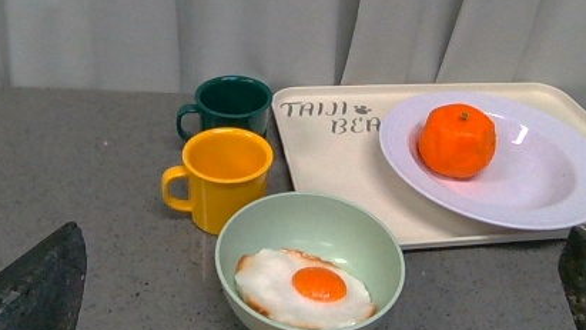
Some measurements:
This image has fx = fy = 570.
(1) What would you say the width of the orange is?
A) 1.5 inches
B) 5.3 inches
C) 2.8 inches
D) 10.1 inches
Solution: C
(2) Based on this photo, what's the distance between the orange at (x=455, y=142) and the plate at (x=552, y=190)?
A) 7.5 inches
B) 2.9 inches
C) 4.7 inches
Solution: C
